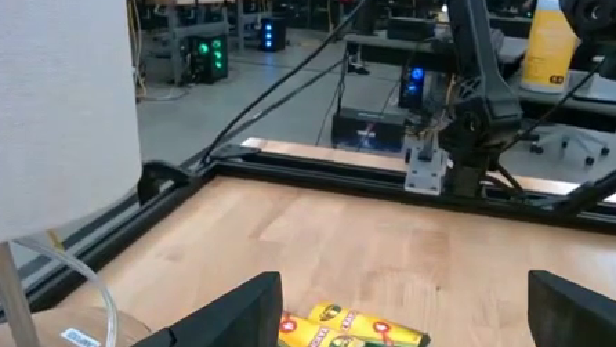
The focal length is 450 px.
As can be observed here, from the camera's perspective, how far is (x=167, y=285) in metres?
0.443

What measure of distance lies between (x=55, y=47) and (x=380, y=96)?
3670 millimetres

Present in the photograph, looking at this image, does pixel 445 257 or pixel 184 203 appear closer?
pixel 445 257

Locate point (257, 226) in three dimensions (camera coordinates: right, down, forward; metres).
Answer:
(-0.060, 0.065, 0.556)

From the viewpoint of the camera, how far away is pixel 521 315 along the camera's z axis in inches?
15.88

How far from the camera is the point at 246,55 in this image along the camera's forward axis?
5790mm

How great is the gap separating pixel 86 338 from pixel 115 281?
0.401 feet

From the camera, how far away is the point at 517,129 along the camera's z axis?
564mm

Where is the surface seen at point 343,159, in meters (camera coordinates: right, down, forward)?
(0.060, -0.022, 0.740)

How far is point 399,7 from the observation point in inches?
48.28

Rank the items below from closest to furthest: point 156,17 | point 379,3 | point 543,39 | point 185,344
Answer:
point 185,344 < point 543,39 < point 379,3 < point 156,17

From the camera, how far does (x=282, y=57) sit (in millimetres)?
5581

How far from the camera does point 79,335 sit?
333 mm

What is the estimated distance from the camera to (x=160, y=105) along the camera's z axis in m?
4.083

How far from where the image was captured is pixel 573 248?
20.50 inches

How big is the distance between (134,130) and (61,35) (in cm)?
7.5

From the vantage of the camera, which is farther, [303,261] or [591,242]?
[591,242]

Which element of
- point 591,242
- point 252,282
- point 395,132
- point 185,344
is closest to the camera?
point 185,344

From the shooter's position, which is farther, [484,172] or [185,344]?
[484,172]

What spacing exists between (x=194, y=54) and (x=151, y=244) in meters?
4.877

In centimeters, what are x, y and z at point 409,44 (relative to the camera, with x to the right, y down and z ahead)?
(27.3, -34.1, 119.5)

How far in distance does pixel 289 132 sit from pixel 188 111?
3.229ft

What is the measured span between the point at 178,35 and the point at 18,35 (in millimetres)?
5122
